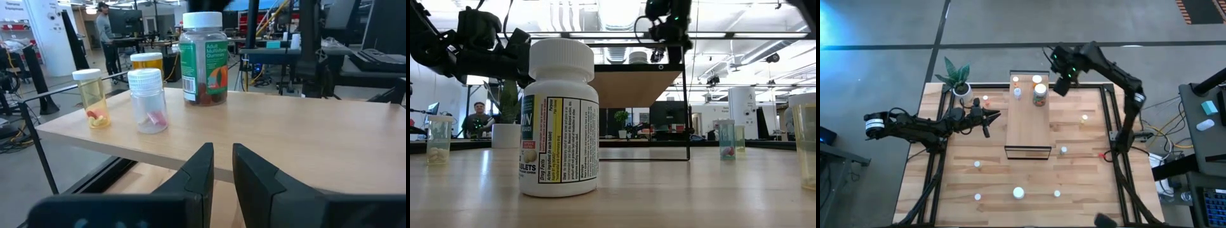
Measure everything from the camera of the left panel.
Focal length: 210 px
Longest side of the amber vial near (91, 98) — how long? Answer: around 0.06 m
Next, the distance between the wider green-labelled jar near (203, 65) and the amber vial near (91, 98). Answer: around 0.13 m
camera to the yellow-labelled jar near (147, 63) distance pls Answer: around 0.28 m
